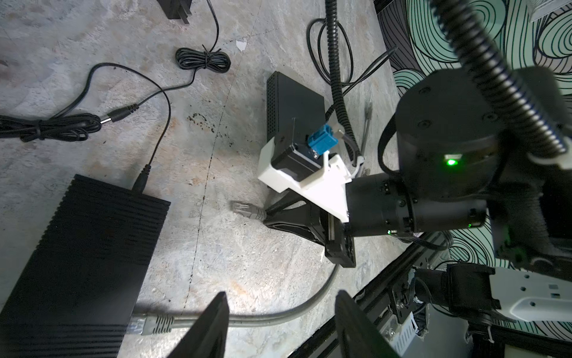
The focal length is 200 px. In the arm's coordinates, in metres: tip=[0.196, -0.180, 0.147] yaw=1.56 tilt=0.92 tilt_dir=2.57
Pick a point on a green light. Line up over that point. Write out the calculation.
Green light: at (450, 162)
Spot straight below the gripper: (199, 270)
Gap right in the image: about 0.078 m
Gap up in the image: about 0.065 m
Image right, in the arm's axes = (cos(yaw), sin(yaw)) = (cos(1.56), sin(1.56)) = (0.011, 1.000)
Image up, in the arm's axes = (-sin(yaw), cos(yaw)) = (-1.000, 0.011)
Move = gap right * image right + gap up * image up = 0.078 * (0.011, 1.000) + 0.065 * (-1.000, 0.011) = (-0.064, 0.079) m
New position = tip + move = (0.196, -0.180) + (-0.064, 0.079) = (0.132, -0.101) m
Distance to move = sqrt((-0.064)^2 + 0.079^2) = 0.102 m
Lined up before moving (within 0.02 m)? 0.102 >= 0.02, so no
